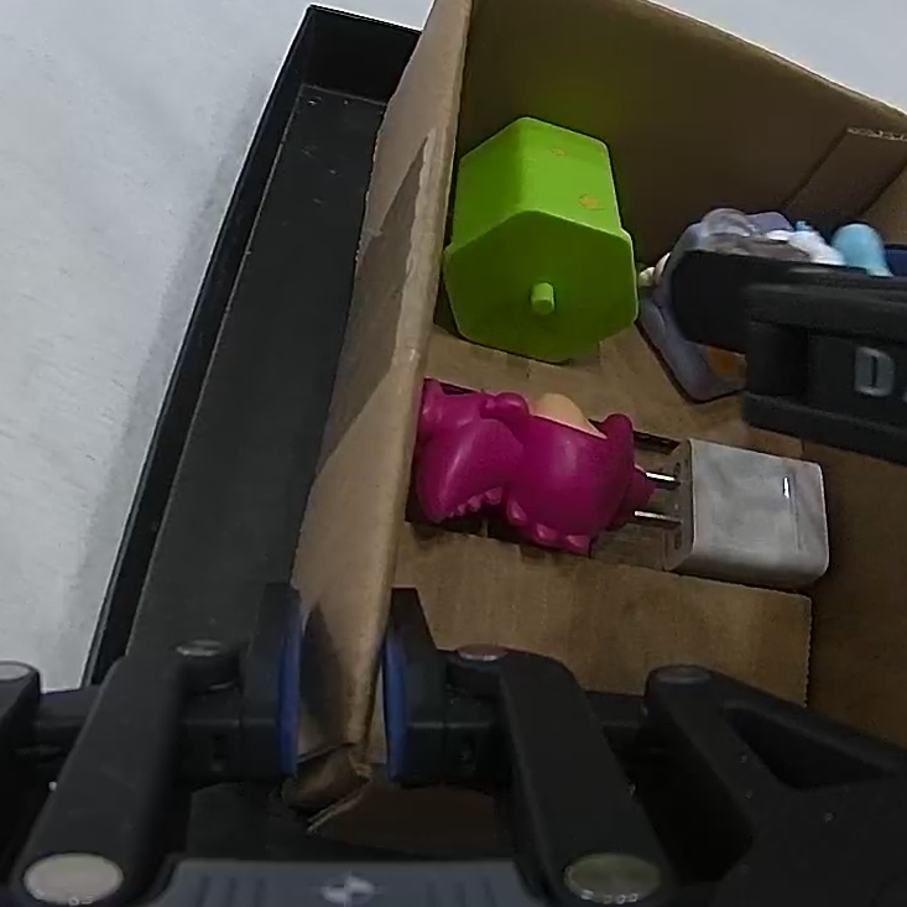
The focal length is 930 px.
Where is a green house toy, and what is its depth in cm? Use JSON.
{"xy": [536, 264], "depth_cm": 21.9}
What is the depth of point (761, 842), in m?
0.061
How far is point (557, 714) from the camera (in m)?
0.086
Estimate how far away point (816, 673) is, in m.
0.206
